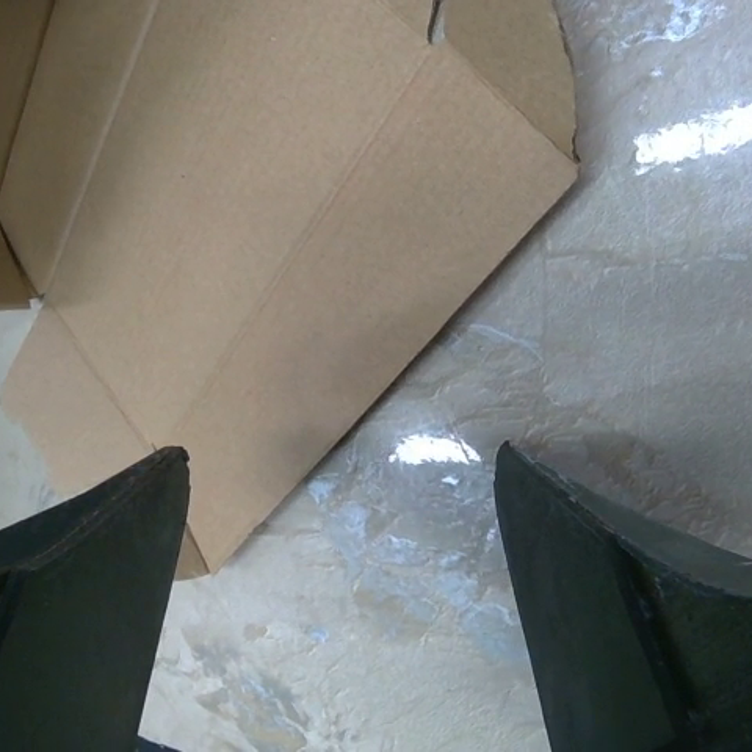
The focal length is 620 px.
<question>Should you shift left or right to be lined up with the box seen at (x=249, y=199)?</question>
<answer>left</answer>
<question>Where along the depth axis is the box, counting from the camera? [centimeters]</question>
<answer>19</answer>
